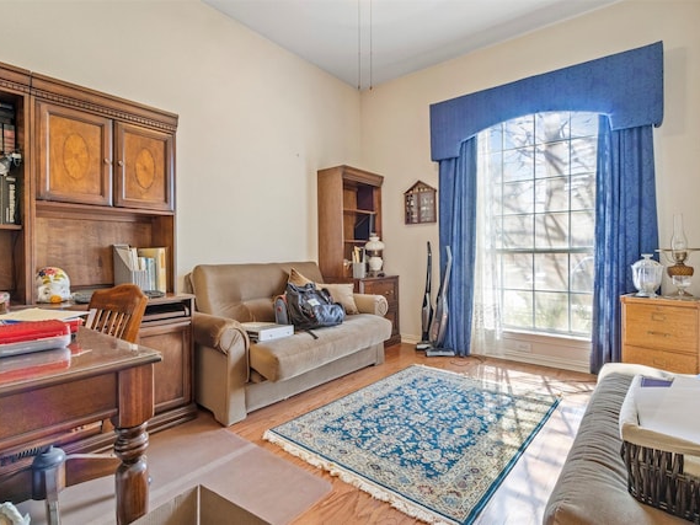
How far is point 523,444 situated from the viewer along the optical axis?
2045 millimetres

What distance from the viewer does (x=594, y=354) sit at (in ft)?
10.5

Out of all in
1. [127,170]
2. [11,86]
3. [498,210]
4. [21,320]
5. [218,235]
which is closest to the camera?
[21,320]

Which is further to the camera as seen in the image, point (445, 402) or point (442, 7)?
point (442, 7)

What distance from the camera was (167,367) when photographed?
89.7 inches

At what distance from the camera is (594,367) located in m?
3.21

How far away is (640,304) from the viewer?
2736mm

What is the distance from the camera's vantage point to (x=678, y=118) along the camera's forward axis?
9.56 ft

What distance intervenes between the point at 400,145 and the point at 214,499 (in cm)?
403

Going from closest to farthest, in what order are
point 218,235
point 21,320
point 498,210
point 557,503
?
point 557,503
point 21,320
point 218,235
point 498,210

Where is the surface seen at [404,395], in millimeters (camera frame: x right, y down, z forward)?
(396, 980, 2710)

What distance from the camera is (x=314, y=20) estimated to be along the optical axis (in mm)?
3338

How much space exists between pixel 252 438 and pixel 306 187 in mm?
2719

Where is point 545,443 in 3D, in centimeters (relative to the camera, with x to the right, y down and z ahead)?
(109, 101, 208)

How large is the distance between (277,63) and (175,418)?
11.1 ft

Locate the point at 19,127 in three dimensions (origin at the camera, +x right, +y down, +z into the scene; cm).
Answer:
(-177, -72, 189)

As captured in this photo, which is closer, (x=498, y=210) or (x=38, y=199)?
(x=38, y=199)

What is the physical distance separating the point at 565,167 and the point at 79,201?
3.90 metres

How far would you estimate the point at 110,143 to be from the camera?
2200 millimetres

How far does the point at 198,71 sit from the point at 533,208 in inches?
131

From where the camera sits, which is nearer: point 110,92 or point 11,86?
point 11,86

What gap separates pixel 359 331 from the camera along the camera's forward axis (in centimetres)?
303

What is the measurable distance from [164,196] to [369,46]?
105 inches
